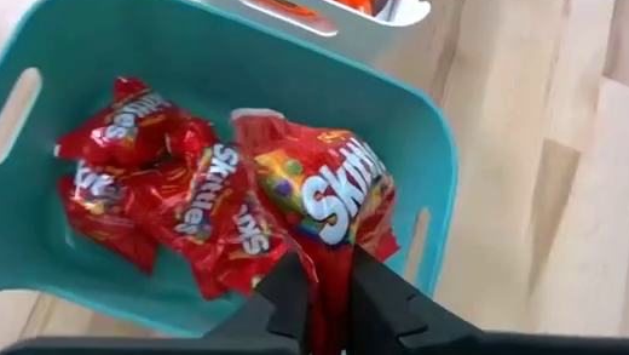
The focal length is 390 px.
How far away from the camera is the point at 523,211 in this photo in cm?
28.5

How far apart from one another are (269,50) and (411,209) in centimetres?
10.8

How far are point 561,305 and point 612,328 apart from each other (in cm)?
4.1

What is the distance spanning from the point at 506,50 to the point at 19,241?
342mm

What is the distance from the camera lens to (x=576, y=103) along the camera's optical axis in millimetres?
317

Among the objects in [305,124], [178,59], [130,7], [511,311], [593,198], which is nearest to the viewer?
[130,7]

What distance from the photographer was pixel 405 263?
0.661ft

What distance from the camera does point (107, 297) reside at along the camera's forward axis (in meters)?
0.177

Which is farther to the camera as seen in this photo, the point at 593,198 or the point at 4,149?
the point at 593,198

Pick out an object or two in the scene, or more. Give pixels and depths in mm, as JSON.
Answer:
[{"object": "red candy packet", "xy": [323, 196], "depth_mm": 89}]

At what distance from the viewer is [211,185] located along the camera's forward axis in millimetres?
200

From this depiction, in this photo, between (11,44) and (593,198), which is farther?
(593,198)

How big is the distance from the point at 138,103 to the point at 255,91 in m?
0.064

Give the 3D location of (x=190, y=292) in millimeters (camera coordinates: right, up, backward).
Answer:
(-71, -66, -217)

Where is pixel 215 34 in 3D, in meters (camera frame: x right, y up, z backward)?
(-0.048, 0.069, -0.189)

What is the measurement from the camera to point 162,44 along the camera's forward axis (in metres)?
0.201

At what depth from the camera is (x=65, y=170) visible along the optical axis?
0.204 m

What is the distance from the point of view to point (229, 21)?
0.180 m
